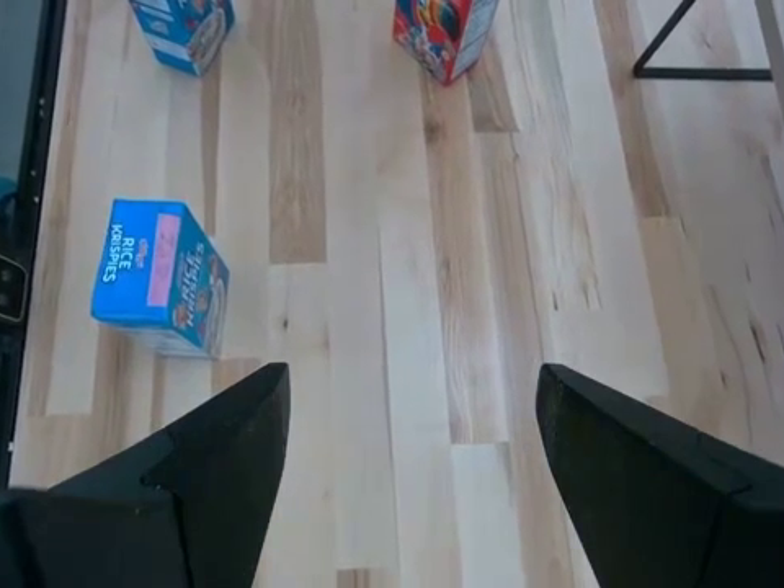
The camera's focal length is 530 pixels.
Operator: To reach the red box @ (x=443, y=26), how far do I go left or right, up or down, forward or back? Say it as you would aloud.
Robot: Right forty-nine millimetres, then up one hundred eleven millimetres, then forward three hundred seventy-eight millimetres
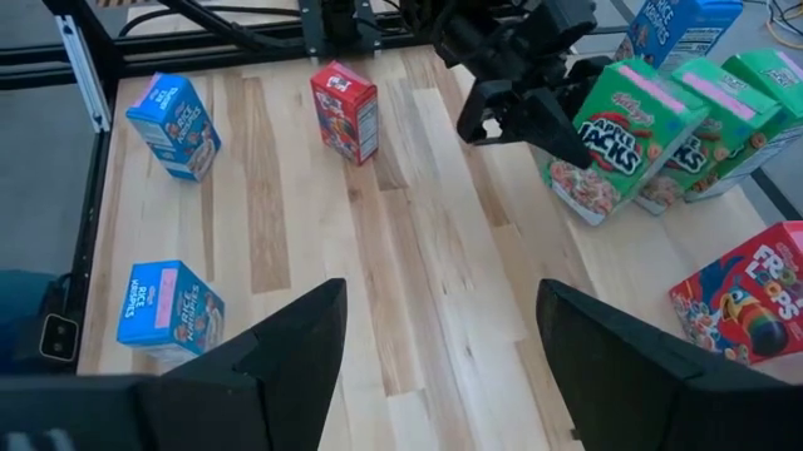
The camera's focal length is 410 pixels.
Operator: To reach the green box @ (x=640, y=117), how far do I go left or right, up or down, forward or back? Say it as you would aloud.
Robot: Right one hundred sixty-one millimetres, then up twenty-eight millimetres, then forward two hundred eleven millimetres
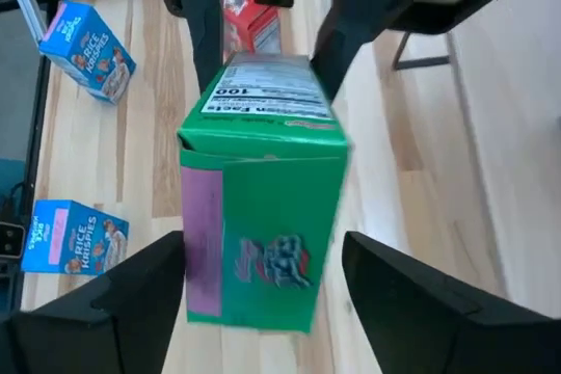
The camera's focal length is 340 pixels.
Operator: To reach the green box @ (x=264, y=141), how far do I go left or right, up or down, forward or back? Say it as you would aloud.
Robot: Left four millimetres, then up thirty-eight millimetres, then back seventeen millimetres
